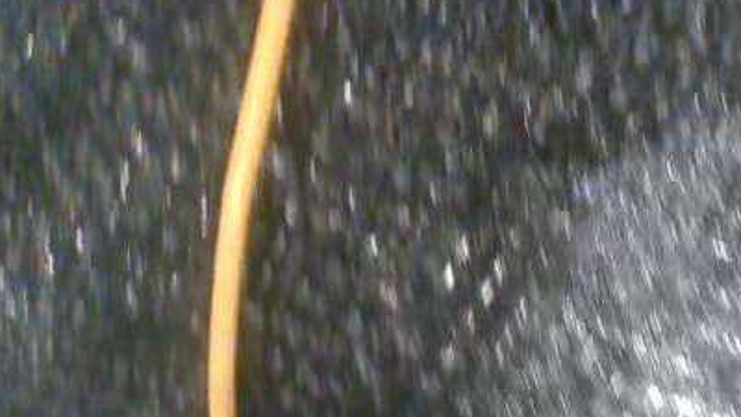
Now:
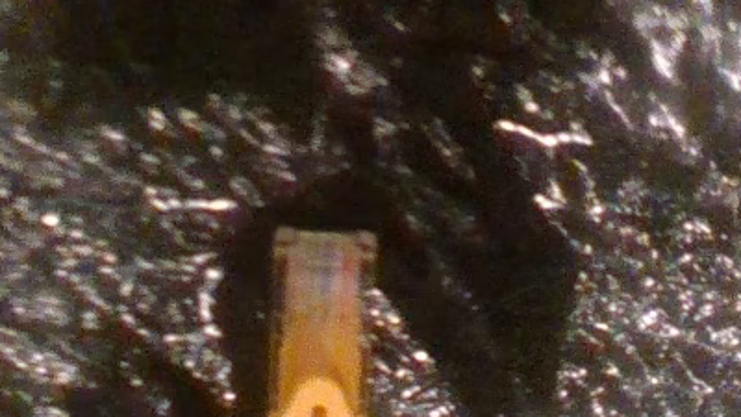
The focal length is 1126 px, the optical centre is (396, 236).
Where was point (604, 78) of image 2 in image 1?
out of view
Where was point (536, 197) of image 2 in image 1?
out of view
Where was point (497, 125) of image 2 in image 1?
out of view
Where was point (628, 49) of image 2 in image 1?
out of view
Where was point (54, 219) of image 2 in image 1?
out of view
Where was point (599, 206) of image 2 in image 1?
out of view
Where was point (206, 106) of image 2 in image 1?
out of view
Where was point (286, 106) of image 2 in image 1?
out of view
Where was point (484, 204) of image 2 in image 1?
out of view
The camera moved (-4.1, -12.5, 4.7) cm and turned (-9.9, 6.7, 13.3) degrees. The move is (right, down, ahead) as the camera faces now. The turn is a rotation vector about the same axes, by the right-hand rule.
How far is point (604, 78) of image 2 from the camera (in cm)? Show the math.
Same point in image 1: out of view, so can't triangulate
Depth ≈ 12.8 cm
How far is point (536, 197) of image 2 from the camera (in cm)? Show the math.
Same point in image 1: out of view, so can't triangulate
Depth ≈ 13.7 cm
